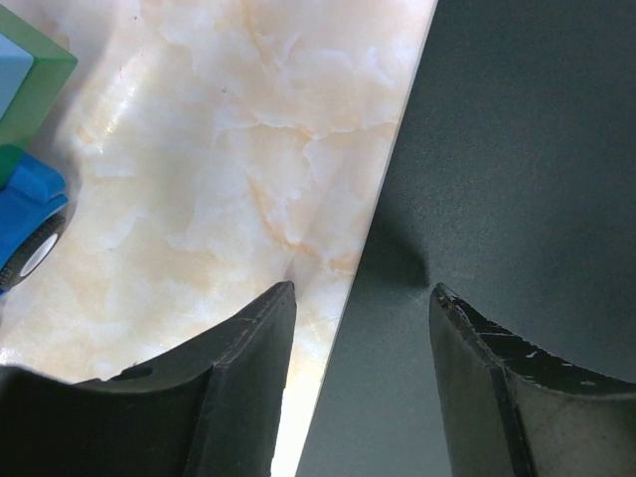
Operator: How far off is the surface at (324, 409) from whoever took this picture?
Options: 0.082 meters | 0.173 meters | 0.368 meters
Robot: 0.173 meters
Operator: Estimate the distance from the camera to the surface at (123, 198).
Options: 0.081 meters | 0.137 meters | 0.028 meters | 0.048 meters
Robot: 0.137 meters
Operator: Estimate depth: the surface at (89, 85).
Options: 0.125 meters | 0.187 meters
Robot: 0.125 meters
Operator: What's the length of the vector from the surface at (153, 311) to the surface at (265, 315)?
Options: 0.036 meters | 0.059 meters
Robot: 0.059 meters
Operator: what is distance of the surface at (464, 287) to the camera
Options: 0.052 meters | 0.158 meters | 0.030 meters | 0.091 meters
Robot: 0.158 meters
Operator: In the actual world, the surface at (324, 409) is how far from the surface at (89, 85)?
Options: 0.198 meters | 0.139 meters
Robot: 0.139 meters
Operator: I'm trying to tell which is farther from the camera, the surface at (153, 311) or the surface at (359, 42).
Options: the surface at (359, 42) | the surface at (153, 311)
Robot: the surface at (153, 311)
